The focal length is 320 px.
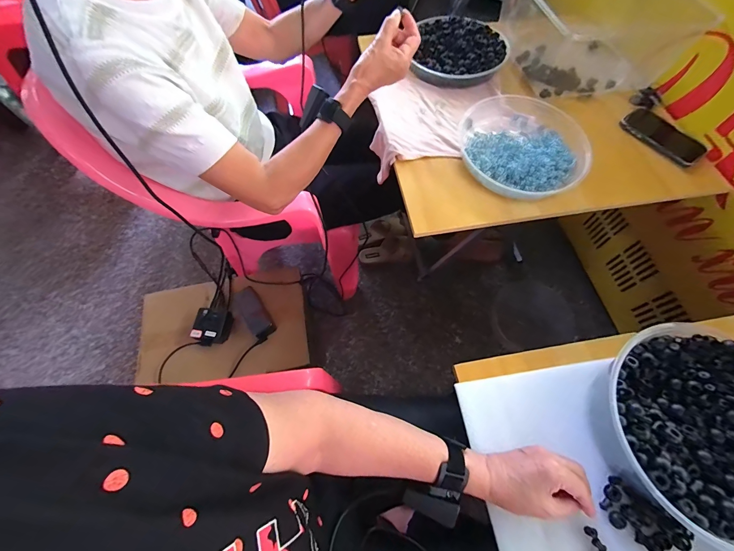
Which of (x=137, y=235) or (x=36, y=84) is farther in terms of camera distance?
(x=137, y=235)

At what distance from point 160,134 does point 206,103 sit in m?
0.120

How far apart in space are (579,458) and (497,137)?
1.841 ft

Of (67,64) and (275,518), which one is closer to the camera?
(275,518)

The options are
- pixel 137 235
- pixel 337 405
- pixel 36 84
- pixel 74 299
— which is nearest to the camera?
pixel 337 405

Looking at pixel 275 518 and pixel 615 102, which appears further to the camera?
pixel 615 102

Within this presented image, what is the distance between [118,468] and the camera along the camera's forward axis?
0.160 metres

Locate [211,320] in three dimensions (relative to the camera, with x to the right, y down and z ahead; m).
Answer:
(-0.412, 0.120, 0.842)

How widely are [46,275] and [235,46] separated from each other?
1.272m

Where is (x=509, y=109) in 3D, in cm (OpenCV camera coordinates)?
(30.2, -35.1, 67.4)

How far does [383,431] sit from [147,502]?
244 mm

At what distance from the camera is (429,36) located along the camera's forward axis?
767 millimetres

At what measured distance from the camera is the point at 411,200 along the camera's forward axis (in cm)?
58.9

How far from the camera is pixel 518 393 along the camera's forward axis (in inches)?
18.72

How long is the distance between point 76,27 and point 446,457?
2.265 ft

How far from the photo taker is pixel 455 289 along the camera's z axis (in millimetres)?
1105

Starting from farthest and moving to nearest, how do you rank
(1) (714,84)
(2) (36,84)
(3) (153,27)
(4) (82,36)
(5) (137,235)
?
(5) (137,235), (1) (714,84), (2) (36,84), (3) (153,27), (4) (82,36)

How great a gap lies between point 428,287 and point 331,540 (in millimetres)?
819

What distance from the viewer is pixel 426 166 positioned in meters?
0.622

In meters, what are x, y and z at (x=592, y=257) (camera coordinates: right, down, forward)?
(0.727, -0.058, 1.025)

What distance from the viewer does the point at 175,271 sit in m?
1.252

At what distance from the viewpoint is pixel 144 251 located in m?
1.291

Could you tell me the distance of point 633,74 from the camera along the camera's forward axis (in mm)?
711
